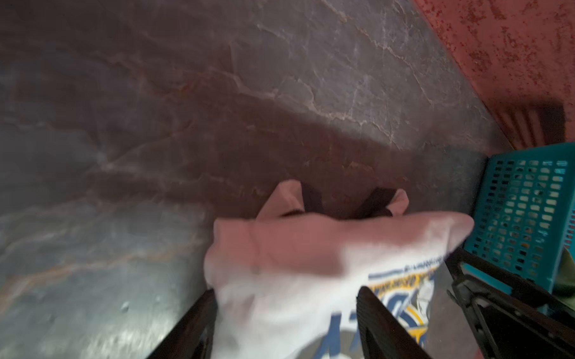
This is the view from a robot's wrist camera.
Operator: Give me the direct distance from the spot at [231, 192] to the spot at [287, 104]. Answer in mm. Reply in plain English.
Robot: Straight-line distance, the spot at [231, 192] to the spot at [287, 104]: 70 millimeters.
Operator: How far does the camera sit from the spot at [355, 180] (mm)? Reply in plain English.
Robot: In this image, the depth of the spot at [355, 180] is roughly 206 millimeters.
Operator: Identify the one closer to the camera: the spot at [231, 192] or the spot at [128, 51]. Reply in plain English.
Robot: Comparing how far the spot at [231, 192] and the spot at [128, 51] are from the camera, the nearer is the spot at [128, 51].
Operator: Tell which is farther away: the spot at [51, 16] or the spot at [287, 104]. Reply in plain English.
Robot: From the camera's viewpoint, the farther of the spot at [51, 16] and the spot at [287, 104] is the spot at [287, 104].
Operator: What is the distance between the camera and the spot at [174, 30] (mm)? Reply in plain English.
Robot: The distance between the lens and the spot at [174, 30] is 112 millimeters.
